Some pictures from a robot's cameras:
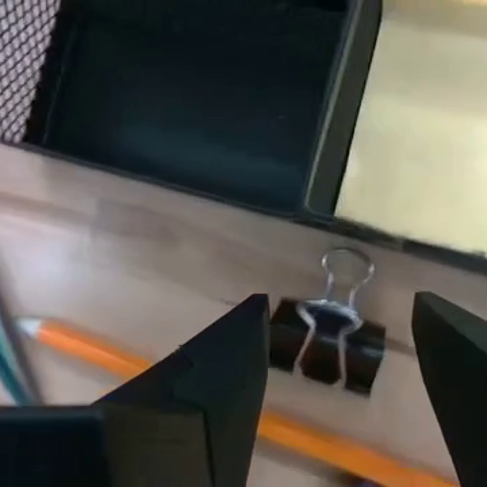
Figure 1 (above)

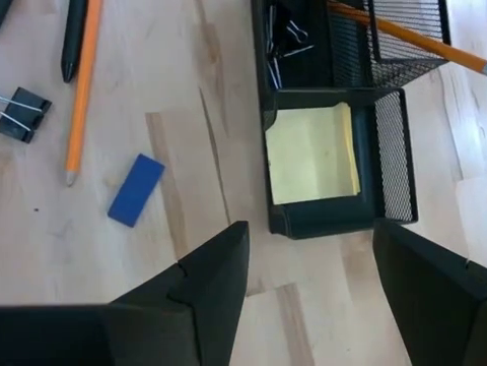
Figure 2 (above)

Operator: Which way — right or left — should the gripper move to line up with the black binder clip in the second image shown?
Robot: left
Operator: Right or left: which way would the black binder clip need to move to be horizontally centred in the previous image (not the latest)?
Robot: left
